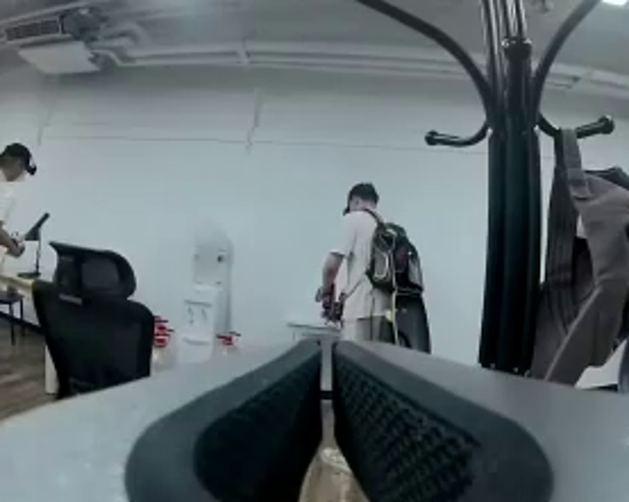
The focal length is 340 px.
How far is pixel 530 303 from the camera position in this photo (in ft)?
1.011

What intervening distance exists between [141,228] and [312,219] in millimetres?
1632

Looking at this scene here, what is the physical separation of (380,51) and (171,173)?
221.8 centimetres

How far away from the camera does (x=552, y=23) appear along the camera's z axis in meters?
2.288

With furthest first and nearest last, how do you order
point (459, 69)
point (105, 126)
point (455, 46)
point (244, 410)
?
point (105, 126) > point (459, 69) > point (455, 46) > point (244, 410)

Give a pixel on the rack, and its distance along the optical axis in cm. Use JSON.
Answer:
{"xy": [509, 169], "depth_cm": 31.3}

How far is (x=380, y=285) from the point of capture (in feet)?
5.958

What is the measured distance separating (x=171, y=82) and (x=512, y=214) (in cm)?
368.3

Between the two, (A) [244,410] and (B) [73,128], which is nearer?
(A) [244,410]

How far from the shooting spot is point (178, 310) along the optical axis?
2936 mm

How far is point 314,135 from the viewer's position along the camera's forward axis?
2959 mm

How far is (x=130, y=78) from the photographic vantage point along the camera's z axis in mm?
3172

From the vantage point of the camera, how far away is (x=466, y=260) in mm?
2777

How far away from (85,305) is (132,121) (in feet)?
9.294

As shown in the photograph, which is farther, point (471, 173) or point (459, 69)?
point (471, 173)

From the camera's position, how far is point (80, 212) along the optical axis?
320.1 centimetres

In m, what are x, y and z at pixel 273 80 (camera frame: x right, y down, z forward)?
(-0.411, -1.631, 3.016)

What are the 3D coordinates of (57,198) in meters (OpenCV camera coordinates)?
(-2.812, -0.452, 3.252)
